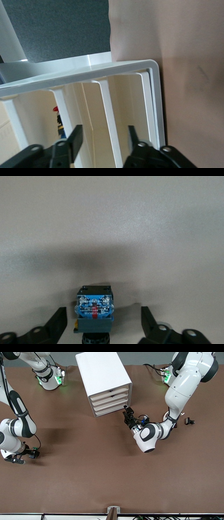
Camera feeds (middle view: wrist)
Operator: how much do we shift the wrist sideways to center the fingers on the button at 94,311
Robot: left by 7mm
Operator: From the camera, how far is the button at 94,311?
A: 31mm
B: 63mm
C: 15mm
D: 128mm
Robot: D
